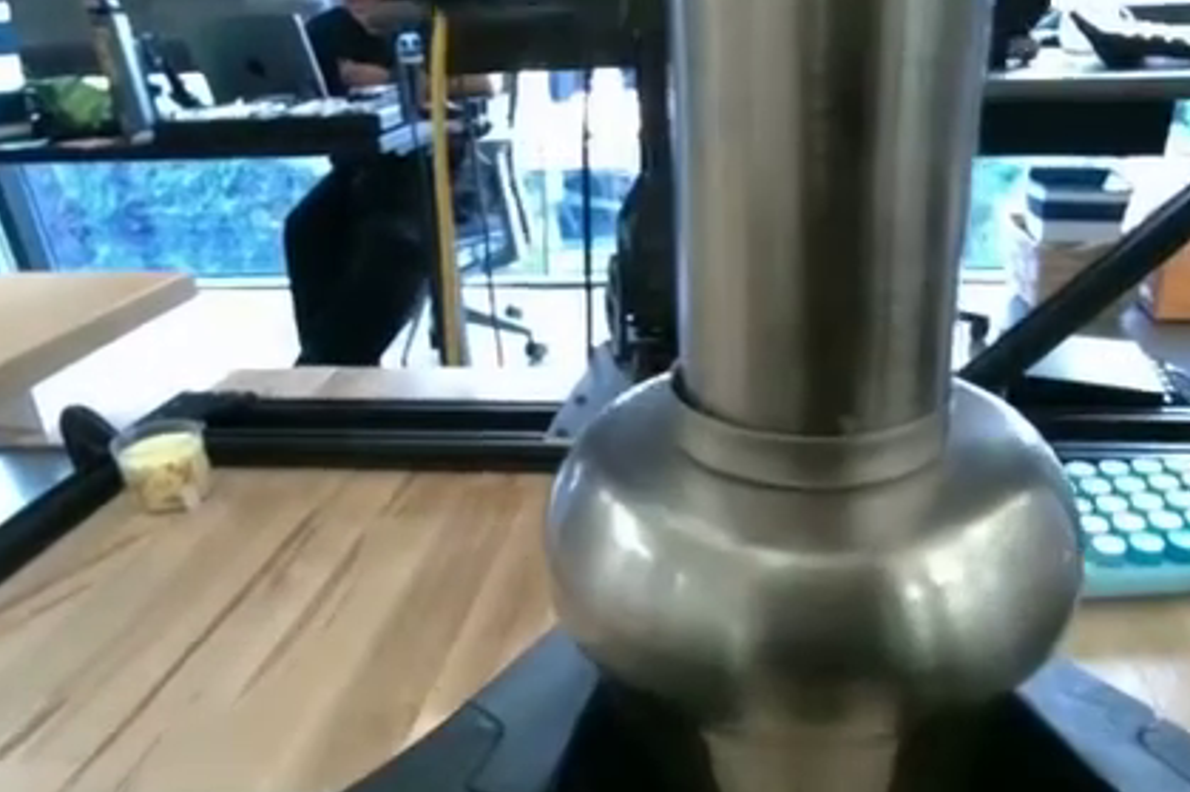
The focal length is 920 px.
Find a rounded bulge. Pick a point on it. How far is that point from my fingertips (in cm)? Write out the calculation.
Where the fingertips would meet: pixel (758, 639), depth ≈ 11.0 cm
Rounded bulge: pixel (799, 611), depth ≈ 6.4 cm
Ahead = object depth - fingertip depth = 6.4 - 11.0 = -4.6 cm
Right of the fingertips ≈ -0.1 cm
Down from the fingertips ≈ -1.0 cm
Straight-line distance = √(ahead² + right² + down²) = √((-4.6)² + (-0.1)² + (-1.0)²) = 4.7 cm
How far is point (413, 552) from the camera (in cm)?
53.5
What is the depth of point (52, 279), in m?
0.816
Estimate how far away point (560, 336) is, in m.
2.709
